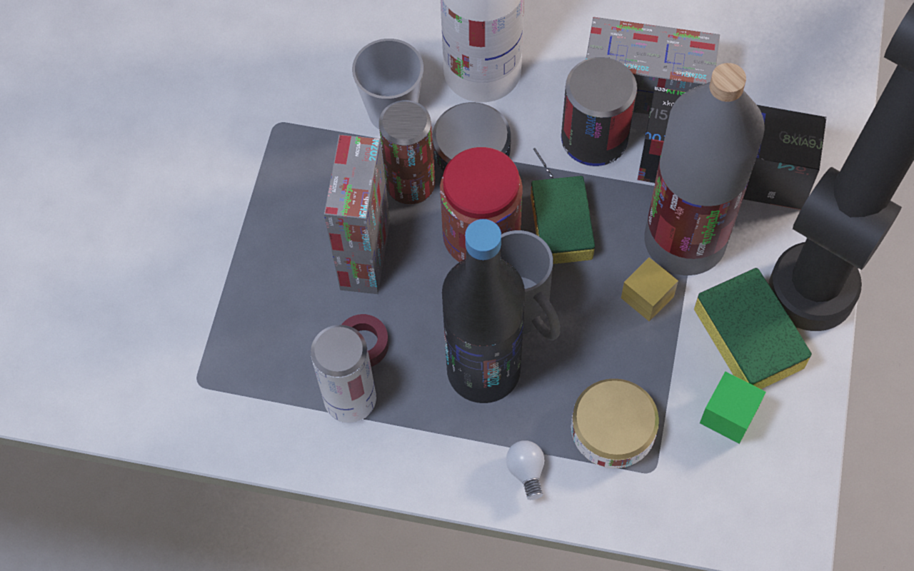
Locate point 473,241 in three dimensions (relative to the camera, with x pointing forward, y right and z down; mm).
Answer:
(1238, 14, -37)

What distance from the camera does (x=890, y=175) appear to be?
1.319 m

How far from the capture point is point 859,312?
2477 millimetres

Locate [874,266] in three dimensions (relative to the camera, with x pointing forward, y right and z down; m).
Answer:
(2.513, 0.711, -0.032)

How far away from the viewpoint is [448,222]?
1.498 meters

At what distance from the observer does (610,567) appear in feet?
7.548

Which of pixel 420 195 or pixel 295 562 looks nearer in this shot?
pixel 420 195

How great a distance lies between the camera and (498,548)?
2317mm

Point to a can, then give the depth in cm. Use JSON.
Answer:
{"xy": [343, 373], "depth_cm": 137.2}

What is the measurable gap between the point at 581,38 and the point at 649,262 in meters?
0.312

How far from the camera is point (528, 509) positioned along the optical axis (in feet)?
4.756

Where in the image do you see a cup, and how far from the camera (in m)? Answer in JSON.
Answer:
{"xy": [387, 75], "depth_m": 1.628}

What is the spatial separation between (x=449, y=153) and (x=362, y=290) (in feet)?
0.577

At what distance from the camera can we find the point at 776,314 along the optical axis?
1.494 meters

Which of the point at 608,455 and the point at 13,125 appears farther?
the point at 13,125

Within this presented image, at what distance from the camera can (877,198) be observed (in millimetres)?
1338

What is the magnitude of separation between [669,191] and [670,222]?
51mm

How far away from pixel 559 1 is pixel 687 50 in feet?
0.633

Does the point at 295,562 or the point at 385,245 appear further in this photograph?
the point at 295,562
